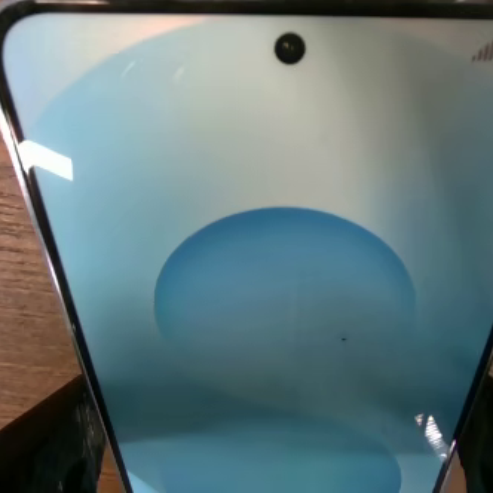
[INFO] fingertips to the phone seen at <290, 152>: 0.053 metres
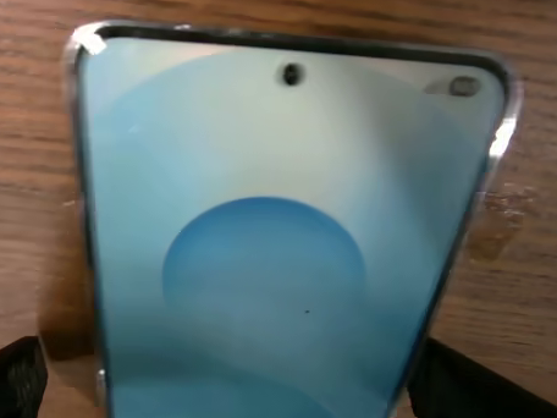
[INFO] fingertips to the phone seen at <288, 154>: 0.054 metres
